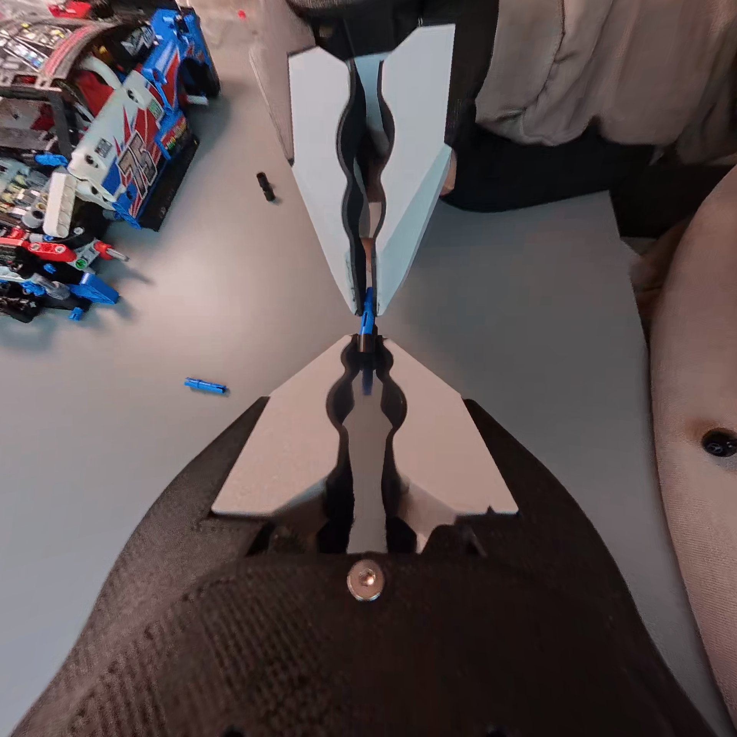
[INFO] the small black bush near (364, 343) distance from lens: 12.5 centimeters
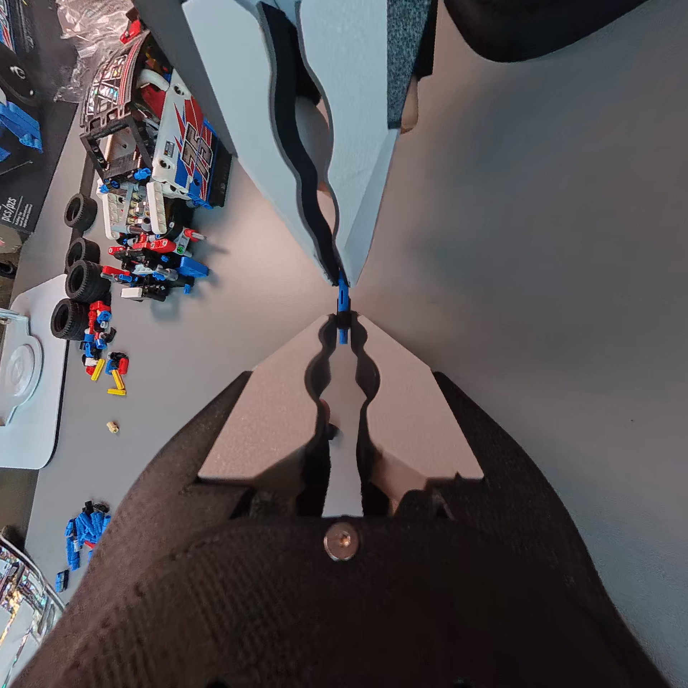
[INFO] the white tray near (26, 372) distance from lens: 34.0 centimeters
